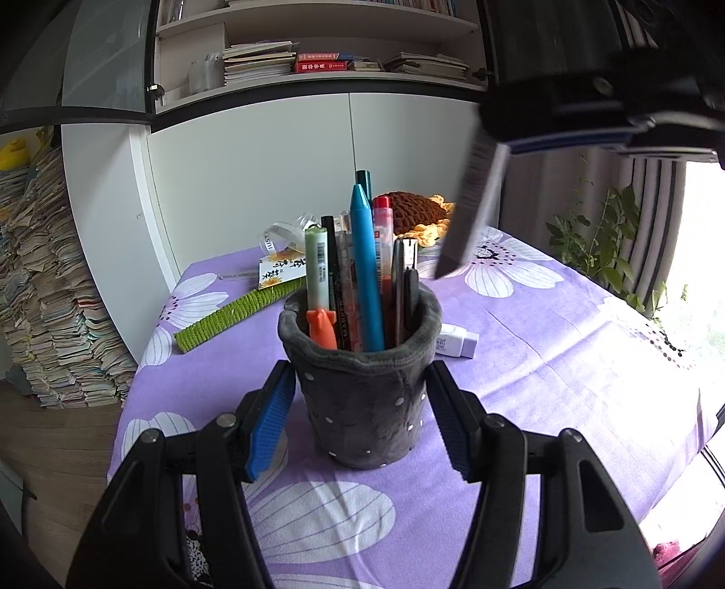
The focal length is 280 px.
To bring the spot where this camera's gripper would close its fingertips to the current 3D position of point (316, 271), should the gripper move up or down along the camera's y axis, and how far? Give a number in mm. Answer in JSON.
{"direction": "up", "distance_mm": 46}

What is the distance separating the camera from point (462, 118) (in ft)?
2.269

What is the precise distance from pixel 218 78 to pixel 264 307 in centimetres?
64.8

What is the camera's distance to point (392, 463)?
5.83 inches

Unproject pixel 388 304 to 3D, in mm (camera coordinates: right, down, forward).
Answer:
(11, 4, 130)

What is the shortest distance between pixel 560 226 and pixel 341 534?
0.681 m

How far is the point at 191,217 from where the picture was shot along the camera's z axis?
0.580m

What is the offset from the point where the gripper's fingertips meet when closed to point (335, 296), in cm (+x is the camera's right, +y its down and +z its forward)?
(-1.3, -3.5, 0.1)

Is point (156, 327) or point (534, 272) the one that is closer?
point (156, 327)

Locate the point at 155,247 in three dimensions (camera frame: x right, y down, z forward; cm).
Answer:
(-50.8, -11.8, 52.9)

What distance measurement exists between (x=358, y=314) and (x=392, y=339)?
2.0 centimetres

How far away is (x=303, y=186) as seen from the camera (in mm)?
653

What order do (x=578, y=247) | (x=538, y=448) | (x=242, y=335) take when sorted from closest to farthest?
(x=538, y=448) < (x=242, y=335) < (x=578, y=247)

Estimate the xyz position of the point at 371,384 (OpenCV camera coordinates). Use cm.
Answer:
(0.3, 3.2, 9.8)

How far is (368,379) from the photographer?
0.315 ft

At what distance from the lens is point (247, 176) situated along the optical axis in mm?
589

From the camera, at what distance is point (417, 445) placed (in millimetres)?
158

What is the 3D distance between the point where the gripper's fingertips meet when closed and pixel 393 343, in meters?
0.019

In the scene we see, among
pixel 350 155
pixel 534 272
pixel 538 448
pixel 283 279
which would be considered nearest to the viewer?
pixel 538 448

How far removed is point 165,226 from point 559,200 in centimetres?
114.5

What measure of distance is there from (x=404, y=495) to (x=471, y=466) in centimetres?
9.2

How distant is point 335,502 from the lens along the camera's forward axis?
0.127 meters

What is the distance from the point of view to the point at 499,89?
0.055 m

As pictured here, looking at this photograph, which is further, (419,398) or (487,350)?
(487,350)

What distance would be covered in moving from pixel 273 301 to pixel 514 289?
11.35 inches

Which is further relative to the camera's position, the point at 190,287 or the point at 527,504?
the point at 190,287

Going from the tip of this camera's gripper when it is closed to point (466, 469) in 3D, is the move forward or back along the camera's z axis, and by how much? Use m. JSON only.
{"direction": "back", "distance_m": 0.064}
